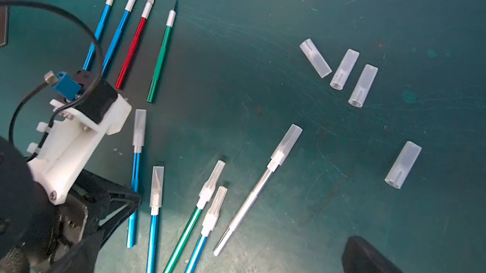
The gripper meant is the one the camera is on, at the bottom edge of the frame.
In which lateral direction, left or right, does the protective caps at column 345, row 70 sit relative to the gripper?
Right.
In the approach direction, what's the distance between the fingertips and the blue knife at column 135, row 174?
Around 17.1 centimetres.
how far to strafe and how far to raise or lower to aim at the carving knives at column 161, row 54
6.6 centimetres to the left, 0.5 centimetres up.
Where's the blue knife at column 135, row 174 relative to the claw, left or right?
Left.
